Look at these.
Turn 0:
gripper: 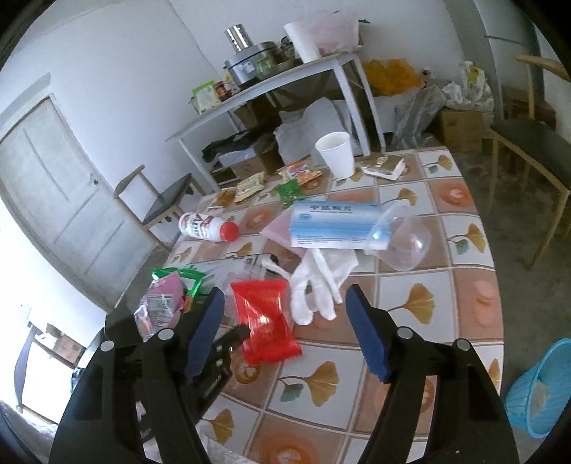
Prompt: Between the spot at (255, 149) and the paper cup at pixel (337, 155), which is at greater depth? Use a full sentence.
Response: From the camera's viewpoint, the farther of the spot at (255, 149) and the paper cup at pixel (337, 155) is the spot at (255, 149).

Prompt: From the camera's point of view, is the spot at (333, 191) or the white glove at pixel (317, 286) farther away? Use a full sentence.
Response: Seen from the camera, of the white glove at pixel (317, 286) and the spot at (333, 191) the further one is the spot at (333, 191).

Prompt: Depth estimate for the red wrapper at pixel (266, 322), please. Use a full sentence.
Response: The distance from the camera to the red wrapper at pixel (266, 322) comes out to 9.7 inches.

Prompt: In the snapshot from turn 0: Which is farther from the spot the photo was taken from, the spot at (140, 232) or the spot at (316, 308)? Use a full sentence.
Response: Of the spot at (140, 232) and the spot at (316, 308), the one with the larger depth is the spot at (140, 232).

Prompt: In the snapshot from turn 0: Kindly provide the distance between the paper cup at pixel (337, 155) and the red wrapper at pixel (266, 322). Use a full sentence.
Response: The paper cup at pixel (337, 155) and the red wrapper at pixel (266, 322) are 12.9 inches apart.

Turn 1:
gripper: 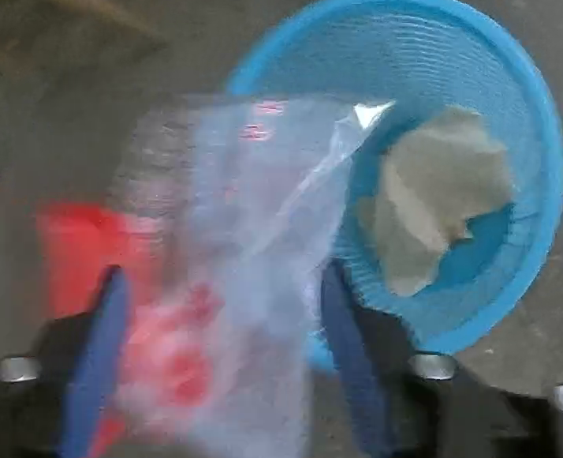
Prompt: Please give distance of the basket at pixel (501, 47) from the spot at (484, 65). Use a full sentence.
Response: In the real scene, the basket at pixel (501, 47) and the spot at (484, 65) are separated by 0.9 inches, point to point.

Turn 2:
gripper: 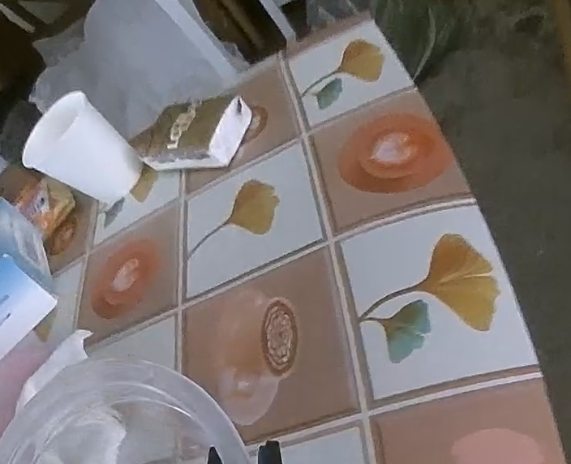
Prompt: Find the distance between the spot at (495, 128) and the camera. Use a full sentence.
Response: In camera coordinates, the spot at (495, 128) has a depth of 35.1 inches.

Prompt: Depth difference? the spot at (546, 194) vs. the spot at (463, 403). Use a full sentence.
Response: The distance from the camera to the spot at (546, 194) exceeds that to the spot at (463, 403) by 22.6 inches.

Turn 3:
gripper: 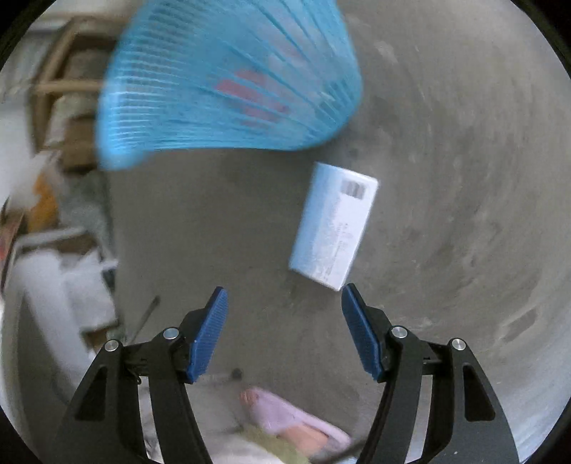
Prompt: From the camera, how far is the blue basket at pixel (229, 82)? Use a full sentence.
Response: Seen from the camera, the blue basket at pixel (229, 82) lies at a depth of 3.1 inches.

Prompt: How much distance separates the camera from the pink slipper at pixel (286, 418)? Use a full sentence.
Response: By my estimate, the pink slipper at pixel (286, 418) is 12.2 inches from the camera.

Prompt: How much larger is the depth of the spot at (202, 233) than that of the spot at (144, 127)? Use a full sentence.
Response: Along the depth axis, the spot at (202, 233) lies beyond the spot at (144, 127) by 12.9 inches.

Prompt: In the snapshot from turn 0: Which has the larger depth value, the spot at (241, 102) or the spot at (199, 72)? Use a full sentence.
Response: Seen from the camera, of the spot at (241, 102) and the spot at (199, 72) the further one is the spot at (199, 72).

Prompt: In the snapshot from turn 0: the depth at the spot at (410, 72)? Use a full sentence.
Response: The spot at (410, 72) has a depth from the camera of 41.6 inches.

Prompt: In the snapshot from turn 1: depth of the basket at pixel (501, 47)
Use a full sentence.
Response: Seen from the camera, the basket at pixel (501, 47) lies at a depth of 10.0 inches.

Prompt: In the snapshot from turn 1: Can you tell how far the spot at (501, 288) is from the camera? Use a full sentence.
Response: The spot at (501, 288) appears at a camera distance of 10.2 inches.

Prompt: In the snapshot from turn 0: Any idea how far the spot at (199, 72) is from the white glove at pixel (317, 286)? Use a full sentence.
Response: As the crow flies, the spot at (199, 72) to the white glove at pixel (317, 286) is 105.3 inches.

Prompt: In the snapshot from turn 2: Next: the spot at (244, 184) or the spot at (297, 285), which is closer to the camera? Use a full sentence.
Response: Of the spot at (244, 184) and the spot at (297, 285), the shallower in depth is the spot at (297, 285).

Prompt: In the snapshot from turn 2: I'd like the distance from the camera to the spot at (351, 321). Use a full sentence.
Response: The distance between the lens and the spot at (351, 321) is 9.1 inches.

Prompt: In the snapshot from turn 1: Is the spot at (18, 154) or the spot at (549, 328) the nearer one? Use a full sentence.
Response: Looking at the spot at (18, 154) and the spot at (549, 328), what sits nearer the lens is the spot at (549, 328).

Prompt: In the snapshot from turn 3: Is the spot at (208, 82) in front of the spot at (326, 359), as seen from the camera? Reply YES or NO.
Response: YES

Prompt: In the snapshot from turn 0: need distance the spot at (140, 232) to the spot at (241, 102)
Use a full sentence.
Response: The actual distance between the spot at (140, 232) and the spot at (241, 102) is close to 62.6 inches.

